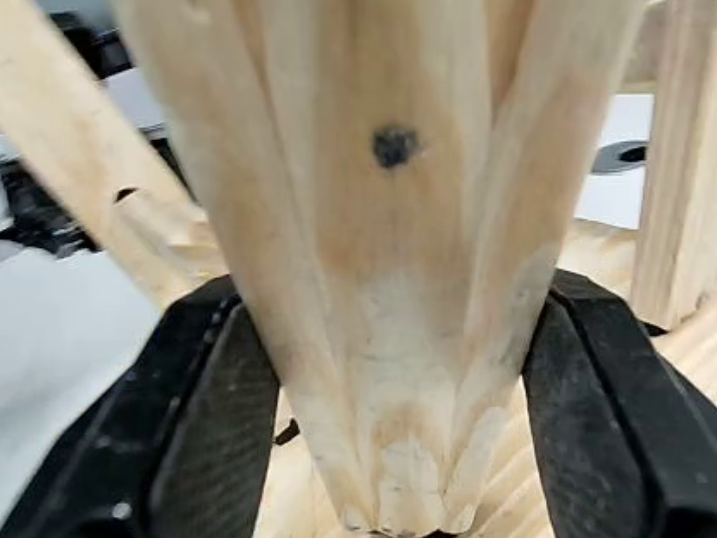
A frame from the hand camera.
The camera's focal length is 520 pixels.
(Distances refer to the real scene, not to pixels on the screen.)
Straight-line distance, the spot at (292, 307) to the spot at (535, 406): 4.3 centimetres.
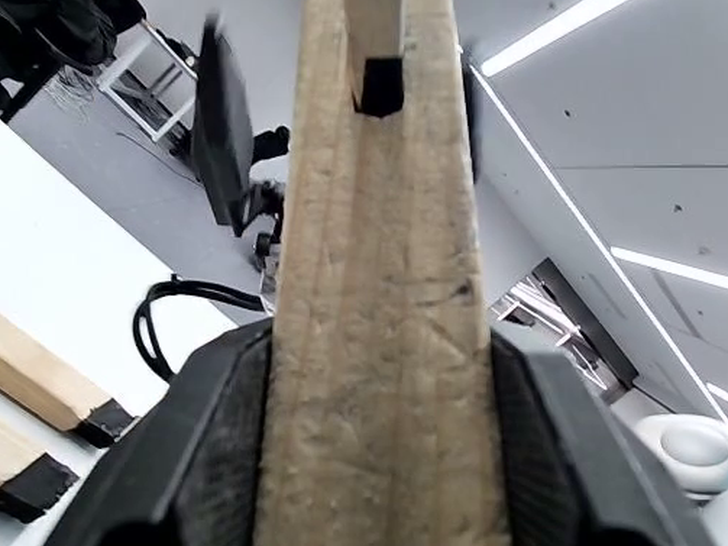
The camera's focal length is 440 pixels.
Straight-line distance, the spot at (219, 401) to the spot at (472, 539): 4.3 centimetres.
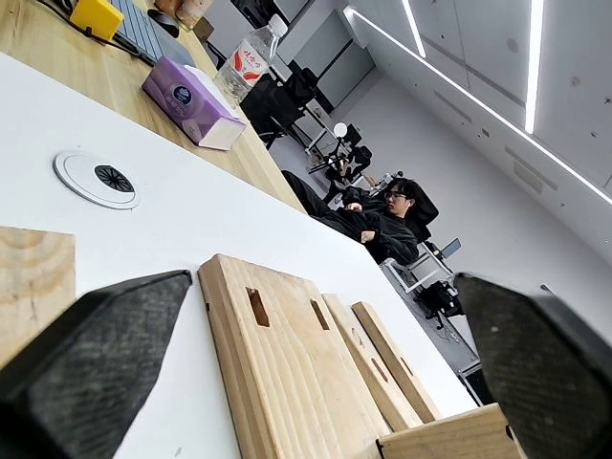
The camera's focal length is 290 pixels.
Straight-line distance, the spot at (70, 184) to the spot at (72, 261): 8.3 centimetres.
